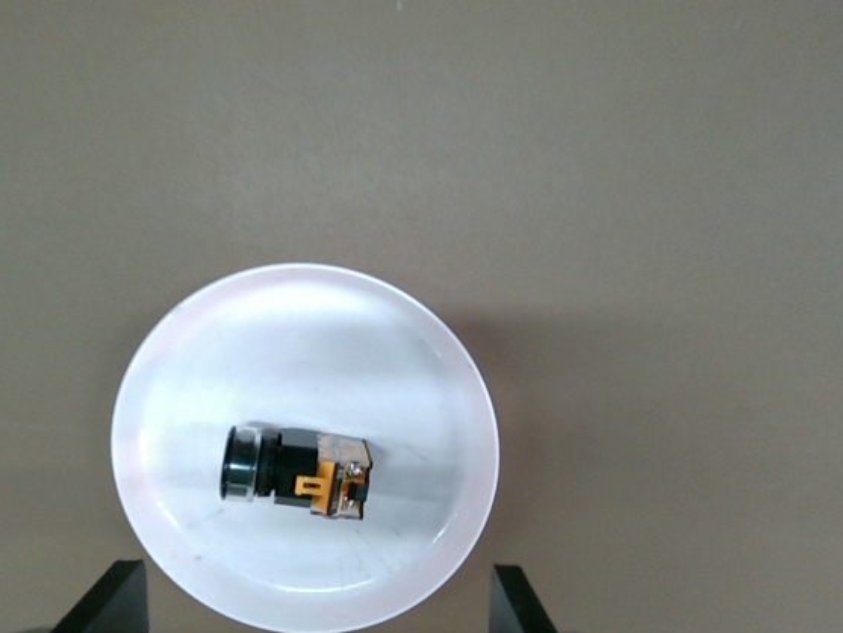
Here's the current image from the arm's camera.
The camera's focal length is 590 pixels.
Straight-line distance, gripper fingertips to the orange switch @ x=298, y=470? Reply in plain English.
Distance from the claw tips to the orange switch @ x=298, y=470 is estimated at 9.9 cm.
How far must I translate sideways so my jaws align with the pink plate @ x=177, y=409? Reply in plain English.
Laterally, the pink plate @ x=177, y=409 lies away from the gripper tips by 8.0 cm to the left.
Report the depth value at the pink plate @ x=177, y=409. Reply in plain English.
In this image, the depth of the pink plate @ x=177, y=409 is roughly 29.3 cm.
